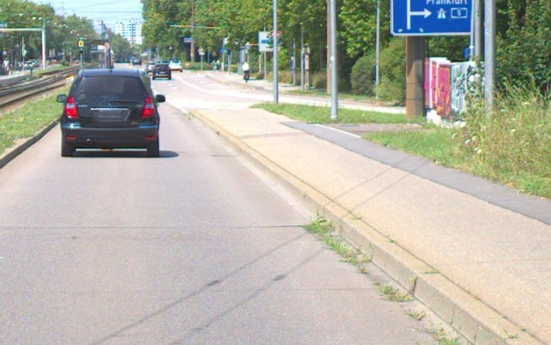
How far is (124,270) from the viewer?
18925 millimetres

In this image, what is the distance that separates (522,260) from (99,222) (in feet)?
24.9

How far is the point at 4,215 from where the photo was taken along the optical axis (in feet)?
83.0

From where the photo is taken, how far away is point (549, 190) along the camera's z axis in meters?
25.7

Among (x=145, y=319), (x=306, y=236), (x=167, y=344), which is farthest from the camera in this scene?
(x=306, y=236)

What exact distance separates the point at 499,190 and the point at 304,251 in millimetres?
5669

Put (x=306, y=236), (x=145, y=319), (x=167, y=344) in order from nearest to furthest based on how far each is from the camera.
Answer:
(x=167, y=344)
(x=145, y=319)
(x=306, y=236)

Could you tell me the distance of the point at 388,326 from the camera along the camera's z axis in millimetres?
14903

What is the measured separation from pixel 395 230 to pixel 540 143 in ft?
25.2

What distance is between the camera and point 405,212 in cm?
2339

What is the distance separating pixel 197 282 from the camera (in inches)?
706

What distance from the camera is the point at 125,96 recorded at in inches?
1649

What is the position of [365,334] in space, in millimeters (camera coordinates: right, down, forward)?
(536, 958, 14540)

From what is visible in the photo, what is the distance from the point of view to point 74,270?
1896 cm

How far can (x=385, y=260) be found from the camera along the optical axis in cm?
1984

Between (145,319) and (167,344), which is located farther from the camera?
(145,319)

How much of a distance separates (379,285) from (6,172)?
55.7ft

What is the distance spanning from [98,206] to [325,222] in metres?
3.78

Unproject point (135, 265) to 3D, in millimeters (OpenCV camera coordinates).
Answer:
(-1124, 744, 19498)

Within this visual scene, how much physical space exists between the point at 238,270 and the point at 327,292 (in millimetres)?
2023

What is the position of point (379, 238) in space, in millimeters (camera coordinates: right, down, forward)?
(910, 566, 21342)
